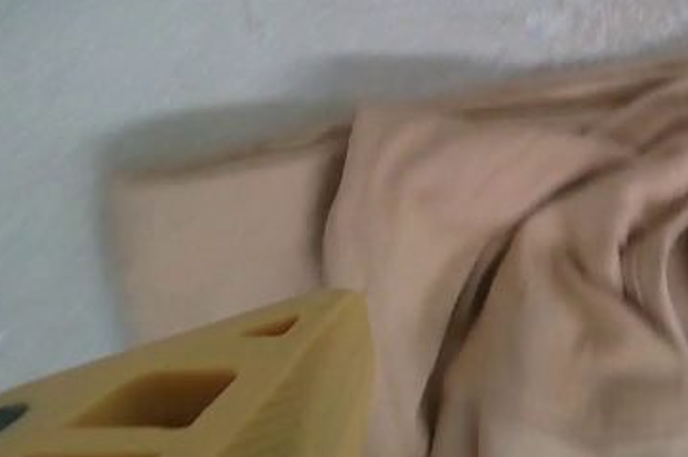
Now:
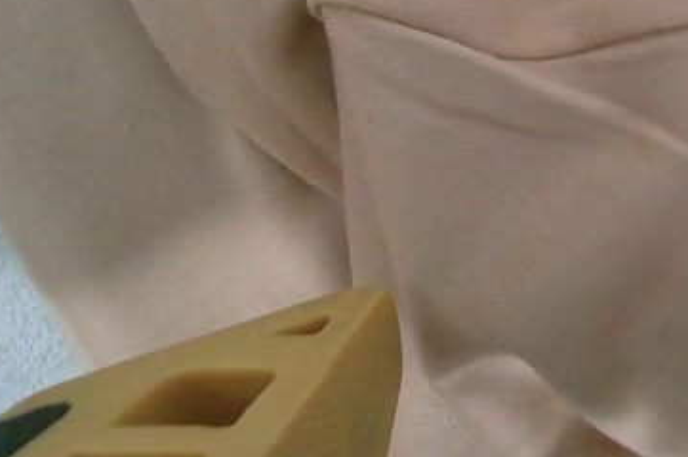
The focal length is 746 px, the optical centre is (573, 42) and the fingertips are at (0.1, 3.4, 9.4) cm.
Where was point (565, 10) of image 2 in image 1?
[597, 412]
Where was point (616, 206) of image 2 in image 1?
out of view
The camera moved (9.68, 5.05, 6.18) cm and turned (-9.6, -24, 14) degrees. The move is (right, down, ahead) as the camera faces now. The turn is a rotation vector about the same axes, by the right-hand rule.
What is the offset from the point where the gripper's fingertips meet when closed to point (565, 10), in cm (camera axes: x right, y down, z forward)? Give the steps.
Same point in image 1: (597, 412)
Lens distortion: small
With the camera's turn undone = (597, 412) rotated by (9.6, 24, -14) degrees = (1003, 246)
Parallax in x = 1003 - 565 = 438 px
Pixels from centre = 1003 - 573 = 430 px
Depth = (focal length * move right - pixels from centre * move ahead) / parallax = (746 * 9.68 - 430 * 6.18) / 438 = (7221.28 - 2657.4) / 438 = 4563.88 / 438 = 10.4 cm
Right of the camera = (x - centre x) * depth / focal length = (565 - 573) * 10.4 / 746 = -0.1 cm
Down from the camera = (y - centre y) * depth / focal length = (10 - 42) * 10.4 / 746 = -0.4 cm
From the fingertips = (right, down, depth) - fingertips = (-0.1, -0.4, 10.4) - (0.1, 3.4, 9.4) = (-0.2, -3.8, 1.0) cm
Between the fingers? no
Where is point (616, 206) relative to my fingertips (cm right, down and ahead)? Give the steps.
Same point in image 1: out of view, so can't triangulate
Depth by eye ≈ 9.7 cm
Right of the camera = (x - centre x) * depth / focal length = (616 - 573) * 9.7 / 746 = 0.6 cm
Down from the camera = (y - centre y) * depth / focal length = (206 - 42) * 9.7 / 746 = 2.1 cm
From the fingertips = (right, down, depth) - fingertips = (0.6, 2.1, 9.7) - (0.1, 3.4, 9.4) = (0.5, -1.3, 0.3) cm
Between the fingers? maybe
